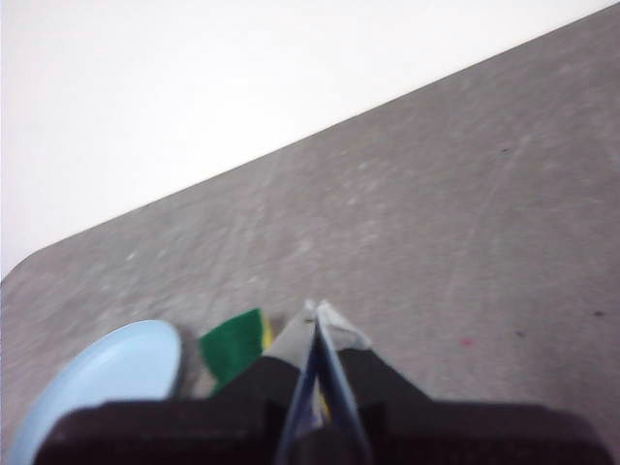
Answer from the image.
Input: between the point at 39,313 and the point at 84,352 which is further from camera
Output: The point at 39,313.
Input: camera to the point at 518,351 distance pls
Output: 12.0 inches.
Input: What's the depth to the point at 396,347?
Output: 14.0 inches.
